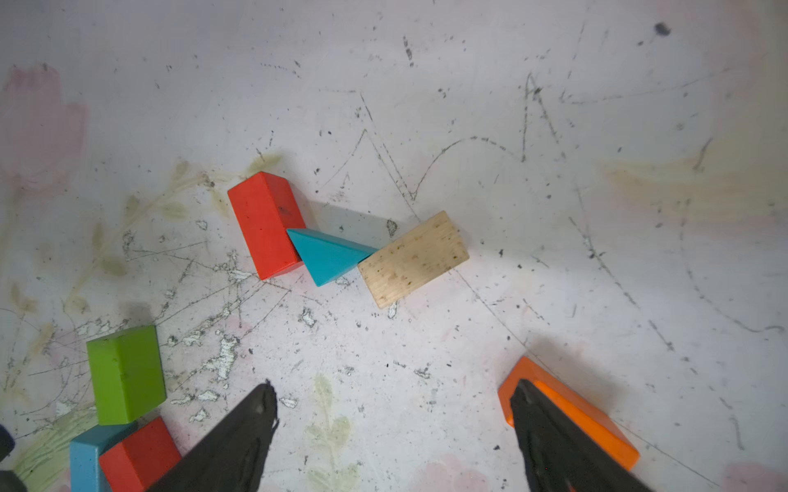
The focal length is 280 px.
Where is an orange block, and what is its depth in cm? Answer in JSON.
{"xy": [266, 210], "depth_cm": 17.5}
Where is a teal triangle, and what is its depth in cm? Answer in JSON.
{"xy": [329, 255], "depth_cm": 16.8}
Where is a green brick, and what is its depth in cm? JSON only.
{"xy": [124, 359], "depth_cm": 20.9}
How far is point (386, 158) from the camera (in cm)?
19.0
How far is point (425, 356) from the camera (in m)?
0.189
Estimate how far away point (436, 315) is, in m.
0.187
